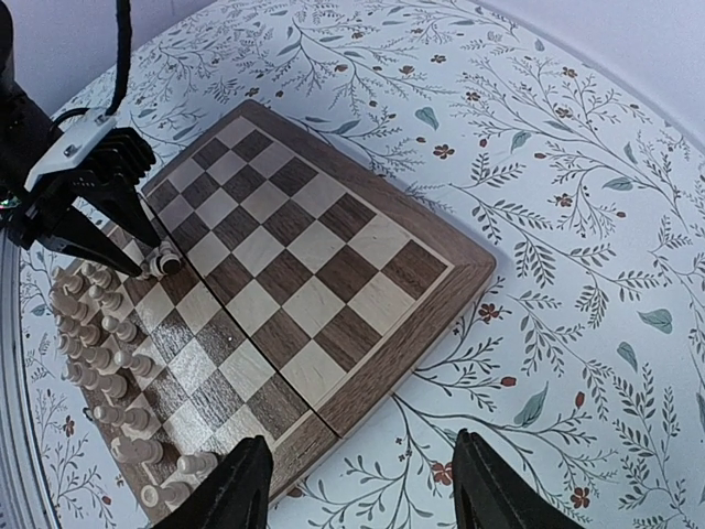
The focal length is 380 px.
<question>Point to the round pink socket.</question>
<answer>The camera can't see the round pink socket from here.</answer>
